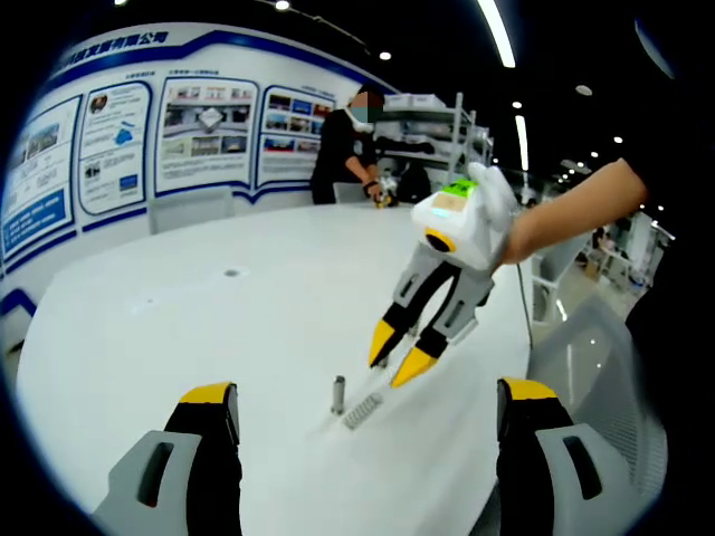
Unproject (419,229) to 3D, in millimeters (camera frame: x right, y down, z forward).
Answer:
(44, -35, 181)

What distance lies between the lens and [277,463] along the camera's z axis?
0.529 ft

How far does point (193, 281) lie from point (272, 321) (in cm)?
24.5

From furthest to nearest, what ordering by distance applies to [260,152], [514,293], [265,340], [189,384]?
[260,152], [514,293], [265,340], [189,384]

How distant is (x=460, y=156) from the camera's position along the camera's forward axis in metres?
2.435

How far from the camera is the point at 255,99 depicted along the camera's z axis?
1.615m

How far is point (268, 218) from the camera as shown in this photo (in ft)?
3.210

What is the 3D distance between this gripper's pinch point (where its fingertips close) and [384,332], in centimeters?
10.7

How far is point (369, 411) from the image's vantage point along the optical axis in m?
0.234

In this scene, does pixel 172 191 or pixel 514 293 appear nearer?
pixel 514 293

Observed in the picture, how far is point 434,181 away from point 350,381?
2.767 metres

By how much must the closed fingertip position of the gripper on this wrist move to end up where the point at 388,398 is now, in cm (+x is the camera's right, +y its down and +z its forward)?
(2.6, 9.1, 14.1)

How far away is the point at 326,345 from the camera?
330 millimetres

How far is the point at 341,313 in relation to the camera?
0.409 metres

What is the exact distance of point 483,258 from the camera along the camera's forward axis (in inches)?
6.35

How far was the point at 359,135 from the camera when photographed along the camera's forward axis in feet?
4.610

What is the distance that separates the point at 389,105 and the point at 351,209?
1920 mm

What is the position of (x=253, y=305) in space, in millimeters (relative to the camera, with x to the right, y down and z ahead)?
(-198, 57, 391)

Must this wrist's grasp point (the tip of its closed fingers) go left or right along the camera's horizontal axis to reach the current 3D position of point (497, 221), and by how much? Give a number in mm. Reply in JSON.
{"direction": "right", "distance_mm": 92}

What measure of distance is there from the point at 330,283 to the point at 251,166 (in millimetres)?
2052

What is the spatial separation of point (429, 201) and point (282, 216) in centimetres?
98.2

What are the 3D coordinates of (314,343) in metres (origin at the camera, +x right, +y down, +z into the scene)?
(-0.072, 0.102, 0.330)

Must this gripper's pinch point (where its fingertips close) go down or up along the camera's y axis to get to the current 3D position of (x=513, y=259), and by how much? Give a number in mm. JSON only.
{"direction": "up", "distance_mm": 73}

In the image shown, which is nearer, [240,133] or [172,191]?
[172,191]

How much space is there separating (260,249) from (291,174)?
6.675 feet

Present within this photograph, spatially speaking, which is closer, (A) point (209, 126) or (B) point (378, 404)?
(B) point (378, 404)

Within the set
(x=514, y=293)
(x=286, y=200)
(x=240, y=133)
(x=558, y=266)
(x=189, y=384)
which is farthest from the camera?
(x=286, y=200)
